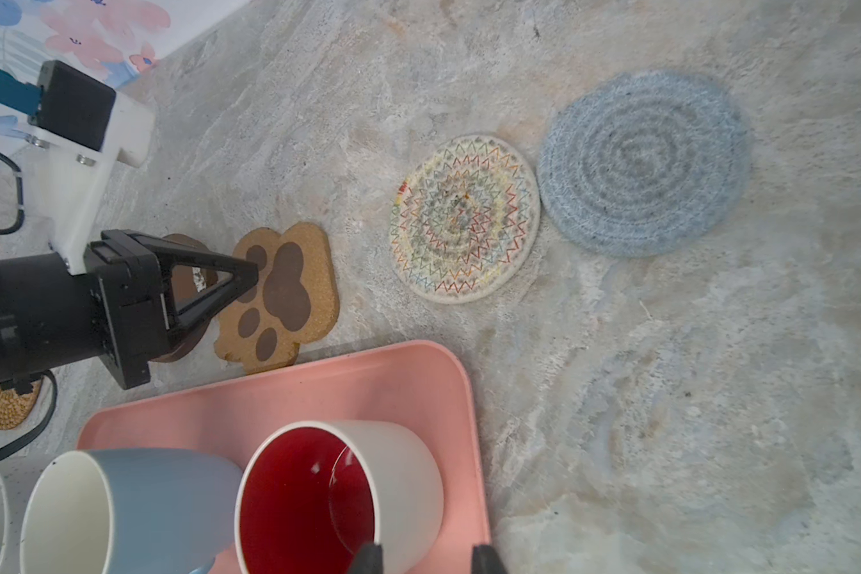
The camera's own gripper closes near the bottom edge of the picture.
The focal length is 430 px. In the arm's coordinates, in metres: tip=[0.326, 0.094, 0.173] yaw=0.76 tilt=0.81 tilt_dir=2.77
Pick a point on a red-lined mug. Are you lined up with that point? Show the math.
Red-lined mug: at (409, 470)
Going straight down, the gripper lands at: (551, 492)
Offset right in the picture: about -0.064 m
Offset up in the picture: about 0.011 m
Picture right, in the arm's axes = (cos(yaw), sin(yaw)) = (cos(0.76), sin(0.76)) = (0.725, 0.689)
Picture up, in the arm's axes = (-sin(yaw), cos(yaw)) = (-0.689, 0.725)
Move = offset right * picture right + offset up * picture up = -0.064 * (0.725, 0.689) + 0.011 * (-0.689, 0.725) = (-0.054, -0.036) m
New position = tip + move = (0.326, 0.094) + (-0.054, -0.036) = (0.272, 0.058) m
Length of the move = sqrt((-0.054)^2 + (-0.036)^2) = 0.065 m
Lined up (within 0.02 m)? 0.065 >= 0.02, so no
